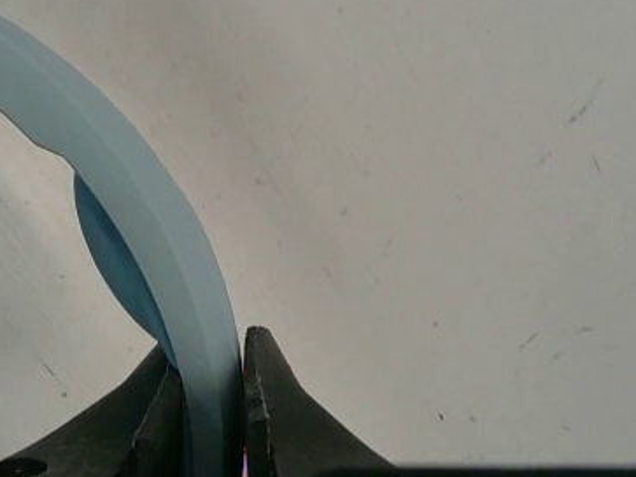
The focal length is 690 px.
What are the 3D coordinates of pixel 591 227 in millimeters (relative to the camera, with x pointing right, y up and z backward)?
(160, 6, -421)

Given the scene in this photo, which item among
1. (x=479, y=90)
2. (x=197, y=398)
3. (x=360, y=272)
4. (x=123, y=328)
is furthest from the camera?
(x=479, y=90)

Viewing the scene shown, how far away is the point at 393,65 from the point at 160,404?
28.8cm

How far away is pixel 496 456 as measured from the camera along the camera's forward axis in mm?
401

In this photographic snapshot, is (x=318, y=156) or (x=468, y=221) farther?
(x=468, y=221)

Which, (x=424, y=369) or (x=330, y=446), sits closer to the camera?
(x=330, y=446)

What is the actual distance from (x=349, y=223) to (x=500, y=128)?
10.5 centimetres

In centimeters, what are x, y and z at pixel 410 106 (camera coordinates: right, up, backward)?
(4.7, 6.8, -36.1)

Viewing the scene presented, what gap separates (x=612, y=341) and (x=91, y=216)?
15.54 inches

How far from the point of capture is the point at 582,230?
1.372ft

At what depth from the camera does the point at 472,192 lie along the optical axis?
38.2 centimetres

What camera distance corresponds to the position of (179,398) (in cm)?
10.7

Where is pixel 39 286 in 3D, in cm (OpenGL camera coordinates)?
(-12.0, -2.1, -28.6)

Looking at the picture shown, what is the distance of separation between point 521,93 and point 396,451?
0.207 meters

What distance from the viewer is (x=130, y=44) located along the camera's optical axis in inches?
11.70

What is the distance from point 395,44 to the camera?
0.355 metres

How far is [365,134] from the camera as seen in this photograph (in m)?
0.351

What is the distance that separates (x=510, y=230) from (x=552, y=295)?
5.0 cm

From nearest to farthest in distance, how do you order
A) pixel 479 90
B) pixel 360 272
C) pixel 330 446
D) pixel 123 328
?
pixel 330 446
pixel 123 328
pixel 360 272
pixel 479 90

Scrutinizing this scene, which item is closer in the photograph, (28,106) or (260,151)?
(28,106)

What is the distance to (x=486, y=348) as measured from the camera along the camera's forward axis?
0.393 metres

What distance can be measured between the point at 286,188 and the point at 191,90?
0.065 meters

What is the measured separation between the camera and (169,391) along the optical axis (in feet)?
0.339
